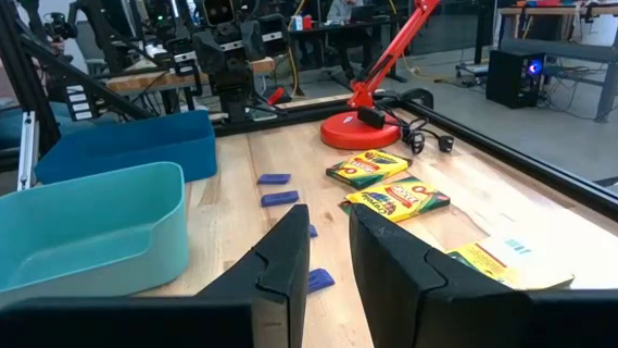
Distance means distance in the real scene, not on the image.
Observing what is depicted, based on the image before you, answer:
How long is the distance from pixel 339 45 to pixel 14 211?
4.775 metres

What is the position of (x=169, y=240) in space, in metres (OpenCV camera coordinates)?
(-0.128, 0.061, 0.325)

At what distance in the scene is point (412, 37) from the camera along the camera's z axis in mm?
633

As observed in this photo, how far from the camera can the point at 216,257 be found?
1.241ft

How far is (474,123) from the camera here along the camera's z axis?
315.8cm

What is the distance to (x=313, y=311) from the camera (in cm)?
30.3

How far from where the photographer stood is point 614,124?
2816 millimetres

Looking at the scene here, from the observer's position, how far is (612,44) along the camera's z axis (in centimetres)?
283.0

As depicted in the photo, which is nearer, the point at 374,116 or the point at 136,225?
the point at 136,225

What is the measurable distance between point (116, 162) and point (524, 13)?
4.010 metres

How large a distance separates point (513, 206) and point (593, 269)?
0.362 ft

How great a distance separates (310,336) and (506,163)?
39.5 cm

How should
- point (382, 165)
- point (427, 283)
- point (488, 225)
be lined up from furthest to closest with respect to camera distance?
1. point (382, 165)
2. point (488, 225)
3. point (427, 283)

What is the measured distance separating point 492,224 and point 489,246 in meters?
0.056

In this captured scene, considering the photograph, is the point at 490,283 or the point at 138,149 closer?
the point at 490,283

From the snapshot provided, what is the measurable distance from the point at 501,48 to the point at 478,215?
392.9 centimetres

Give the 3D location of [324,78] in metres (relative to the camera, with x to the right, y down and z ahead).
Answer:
(0.228, -1.436, 5.307)

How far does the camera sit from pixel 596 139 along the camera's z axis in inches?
102.53

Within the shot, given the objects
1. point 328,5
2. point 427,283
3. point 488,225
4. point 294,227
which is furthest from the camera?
point 328,5

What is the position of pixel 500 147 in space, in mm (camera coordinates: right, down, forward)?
(284, -40, 530)

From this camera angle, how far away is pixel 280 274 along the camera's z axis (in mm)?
66

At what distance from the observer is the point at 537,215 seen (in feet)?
1.300

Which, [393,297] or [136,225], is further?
[136,225]
